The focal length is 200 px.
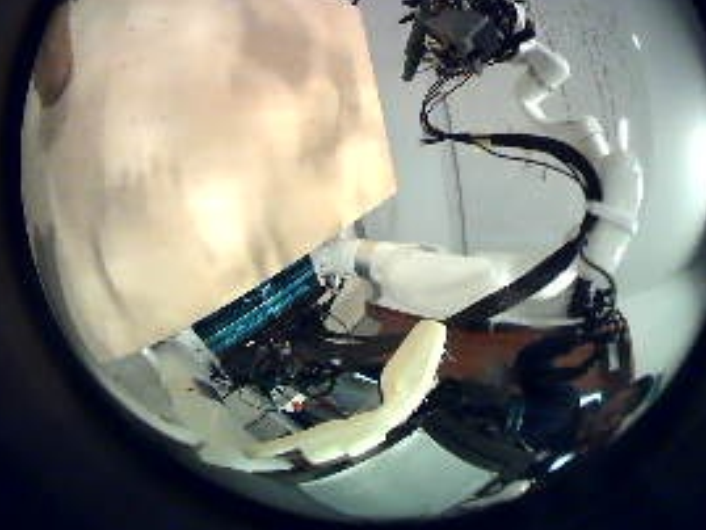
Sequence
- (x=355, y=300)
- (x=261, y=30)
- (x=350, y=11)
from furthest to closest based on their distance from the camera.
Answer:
1. (x=355, y=300)
2. (x=350, y=11)
3. (x=261, y=30)

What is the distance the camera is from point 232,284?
357mm

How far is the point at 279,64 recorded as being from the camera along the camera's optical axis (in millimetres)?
263

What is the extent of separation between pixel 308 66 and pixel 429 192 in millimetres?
995

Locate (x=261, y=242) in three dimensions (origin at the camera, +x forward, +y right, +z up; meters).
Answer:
(0.380, -0.175, 0.030)

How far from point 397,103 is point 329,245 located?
959mm

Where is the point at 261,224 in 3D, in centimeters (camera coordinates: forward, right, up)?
(37.0, -17.5, 6.4)

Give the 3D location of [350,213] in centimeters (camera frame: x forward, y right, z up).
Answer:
(55.6, -0.9, 14.0)

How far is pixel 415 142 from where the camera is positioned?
0.953 metres

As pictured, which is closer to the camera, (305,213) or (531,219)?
(305,213)

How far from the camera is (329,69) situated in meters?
0.353

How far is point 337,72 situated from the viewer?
37.3cm

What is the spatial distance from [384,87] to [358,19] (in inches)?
21.95

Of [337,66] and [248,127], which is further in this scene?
[337,66]

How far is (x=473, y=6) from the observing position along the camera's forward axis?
0.065m

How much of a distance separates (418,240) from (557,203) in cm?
90.1

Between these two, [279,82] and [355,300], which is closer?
[279,82]

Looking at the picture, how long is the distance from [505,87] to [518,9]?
0.795 metres

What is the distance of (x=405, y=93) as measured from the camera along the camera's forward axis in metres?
0.789

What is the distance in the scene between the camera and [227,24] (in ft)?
0.483

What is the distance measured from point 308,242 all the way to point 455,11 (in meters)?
0.487

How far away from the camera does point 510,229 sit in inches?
36.99

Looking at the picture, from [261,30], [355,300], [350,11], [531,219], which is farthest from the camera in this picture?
[355,300]
